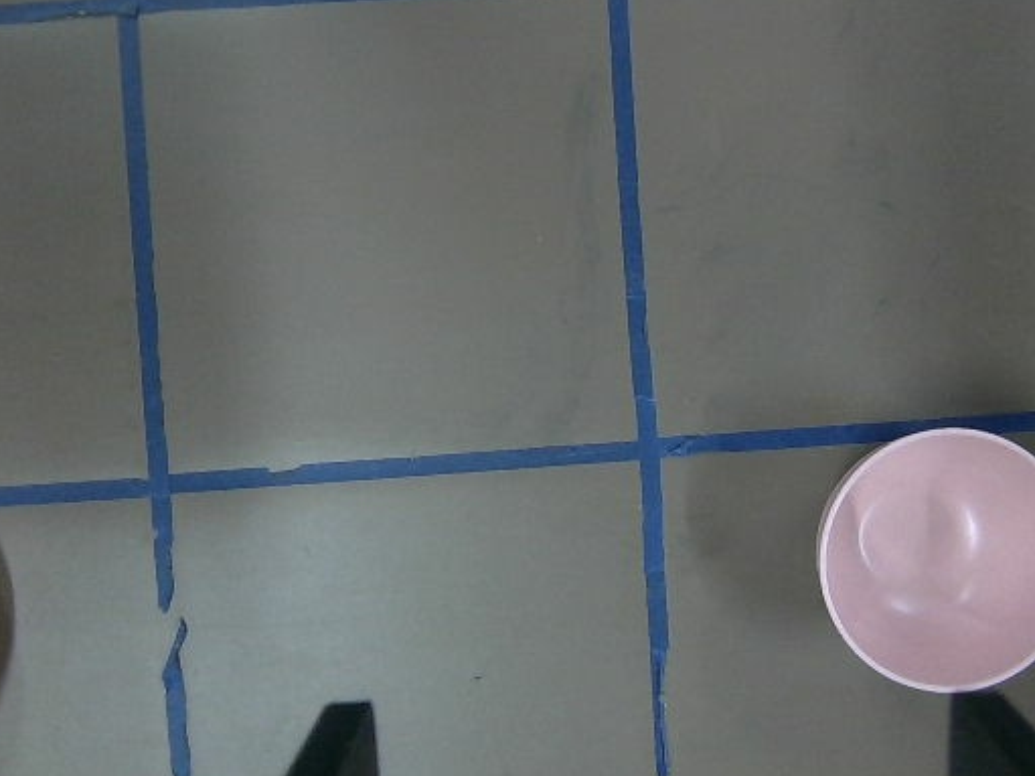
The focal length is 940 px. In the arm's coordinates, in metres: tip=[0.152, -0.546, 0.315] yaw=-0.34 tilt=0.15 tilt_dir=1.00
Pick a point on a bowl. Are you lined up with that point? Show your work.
Bowl: at (950, 550)
Where the gripper would land: (598, 520)
Gap right in the image ≈ 0.174 m
Gap up in the image ≈ -0.019 m
Image right, in the arm's axes = (cos(yaw), sin(yaw)) = (cos(-0.34), sin(-0.34)) = (0.943, -0.333)
Image up, in the arm's axes = (-sin(yaw), cos(yaw)) = (0.333, 0.943)
Move = gap right × image right + gap up × image up = 0.174 × (0.943, -0.333) + (-0.019) × (0.333, 0.943) = (0.158, -0.076) m
Goal = tip + move = (0.152, -0.546) + (0.158, -0.076) = (0.310, -0.622) m
Distance to move = √(0.158² + (-0.076)²) = 0.175 m
Lined up (within 0.02 m)? 0.175 ≥ 0.02, so no
